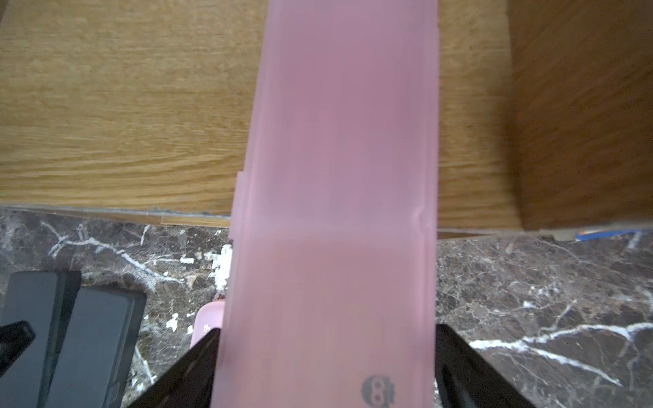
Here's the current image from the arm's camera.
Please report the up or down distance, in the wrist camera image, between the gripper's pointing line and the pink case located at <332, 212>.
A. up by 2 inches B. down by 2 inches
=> A
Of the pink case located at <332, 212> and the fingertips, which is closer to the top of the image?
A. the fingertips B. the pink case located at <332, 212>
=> B
